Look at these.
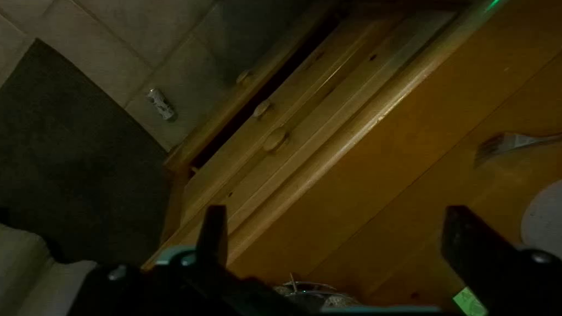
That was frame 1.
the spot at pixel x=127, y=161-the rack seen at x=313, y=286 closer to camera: the rack seen at x=313, y=286
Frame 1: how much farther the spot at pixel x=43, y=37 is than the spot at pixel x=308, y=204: 615 millimetres
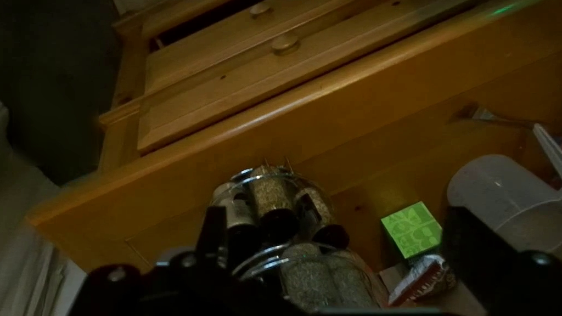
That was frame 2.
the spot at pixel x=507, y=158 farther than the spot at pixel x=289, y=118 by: 86 millimetres
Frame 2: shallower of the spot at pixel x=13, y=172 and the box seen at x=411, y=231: the box seen at x=411, y=231
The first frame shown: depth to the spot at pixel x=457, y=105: 402 millimetres
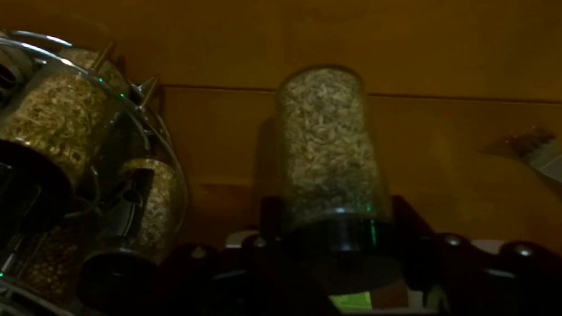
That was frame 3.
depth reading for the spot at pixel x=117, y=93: 190 millimetres
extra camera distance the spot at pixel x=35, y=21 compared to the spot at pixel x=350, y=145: 58 millimetres
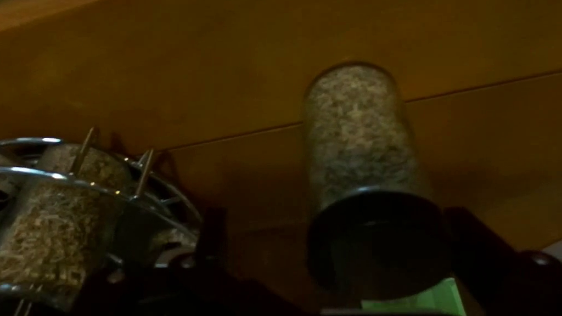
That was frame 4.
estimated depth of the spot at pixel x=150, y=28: 168 millimetres
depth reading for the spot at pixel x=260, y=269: 286 millimetres
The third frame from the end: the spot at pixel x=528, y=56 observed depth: 507 millimetres
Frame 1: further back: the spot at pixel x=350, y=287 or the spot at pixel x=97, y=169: the spot at pixel x=97, y=169
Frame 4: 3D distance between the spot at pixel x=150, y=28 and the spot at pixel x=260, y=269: 182 millimetres
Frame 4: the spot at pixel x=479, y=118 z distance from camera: 195 millimetres
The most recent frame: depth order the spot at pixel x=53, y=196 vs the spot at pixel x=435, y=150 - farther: the spot at pixel x=435, y=150
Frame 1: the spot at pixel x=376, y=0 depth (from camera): 759 millimetres
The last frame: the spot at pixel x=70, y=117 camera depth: 199 millimetres
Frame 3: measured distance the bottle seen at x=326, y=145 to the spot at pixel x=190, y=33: 110 millimetres
